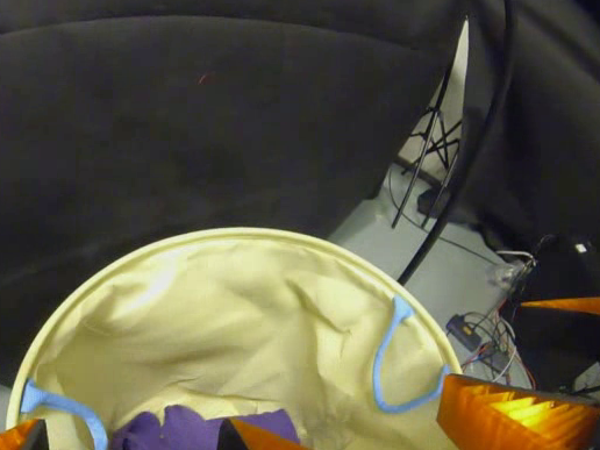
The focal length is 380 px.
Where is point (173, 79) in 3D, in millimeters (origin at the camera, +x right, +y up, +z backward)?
(-131, 200, -397)

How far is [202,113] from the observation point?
0.46 metres

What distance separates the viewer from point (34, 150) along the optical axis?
1.049ft

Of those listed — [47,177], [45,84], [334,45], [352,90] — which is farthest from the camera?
[352,90]

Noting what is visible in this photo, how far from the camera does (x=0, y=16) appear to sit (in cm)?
21.9

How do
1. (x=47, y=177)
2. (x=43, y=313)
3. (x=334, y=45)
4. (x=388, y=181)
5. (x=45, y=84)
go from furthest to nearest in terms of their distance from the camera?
1. (x=388, y=181)
2. (x=334, y=45)
3. (x=43, y=313)
4. (x=47, y=177)
5. (x=45, y=84)

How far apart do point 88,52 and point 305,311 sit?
1.270 feet

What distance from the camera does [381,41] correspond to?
0.59 meters

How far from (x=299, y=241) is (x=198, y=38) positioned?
0.944 ft

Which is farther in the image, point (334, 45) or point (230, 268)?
point (334, 45)

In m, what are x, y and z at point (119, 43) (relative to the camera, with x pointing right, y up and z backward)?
(-0.165, 0.230, -0.325)

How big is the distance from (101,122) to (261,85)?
0.756 feet

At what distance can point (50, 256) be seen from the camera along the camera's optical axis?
408 millimetres

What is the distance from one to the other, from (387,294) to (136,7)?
41.2 centimetres

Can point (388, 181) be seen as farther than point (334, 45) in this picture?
Yes

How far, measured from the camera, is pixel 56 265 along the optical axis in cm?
42.4

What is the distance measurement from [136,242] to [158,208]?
2.72 inches

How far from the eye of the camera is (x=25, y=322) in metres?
0.43

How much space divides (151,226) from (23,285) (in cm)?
21.4

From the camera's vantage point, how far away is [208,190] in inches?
21.43

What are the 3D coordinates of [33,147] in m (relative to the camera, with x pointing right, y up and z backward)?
(-0.273, 0.107, -0.317)

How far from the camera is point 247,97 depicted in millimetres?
489

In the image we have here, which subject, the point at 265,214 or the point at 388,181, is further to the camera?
the point at 388,181
